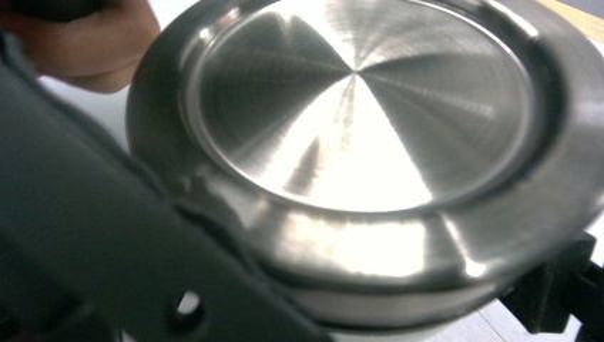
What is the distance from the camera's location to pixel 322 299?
0.142 ft

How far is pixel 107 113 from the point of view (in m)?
0.26

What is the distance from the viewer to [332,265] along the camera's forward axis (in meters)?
0.04

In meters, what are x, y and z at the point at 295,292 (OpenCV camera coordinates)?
(-0.001, 0.017, 0.043)

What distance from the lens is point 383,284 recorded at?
1.65 inches

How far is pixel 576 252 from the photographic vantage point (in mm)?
53

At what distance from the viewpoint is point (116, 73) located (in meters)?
0.13

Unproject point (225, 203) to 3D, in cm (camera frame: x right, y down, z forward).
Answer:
(-1.2, 0.5, 4.9)

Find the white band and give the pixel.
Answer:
[398,302]

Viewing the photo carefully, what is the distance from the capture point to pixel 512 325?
0.16m

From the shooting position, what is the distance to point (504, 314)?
0.16 metres
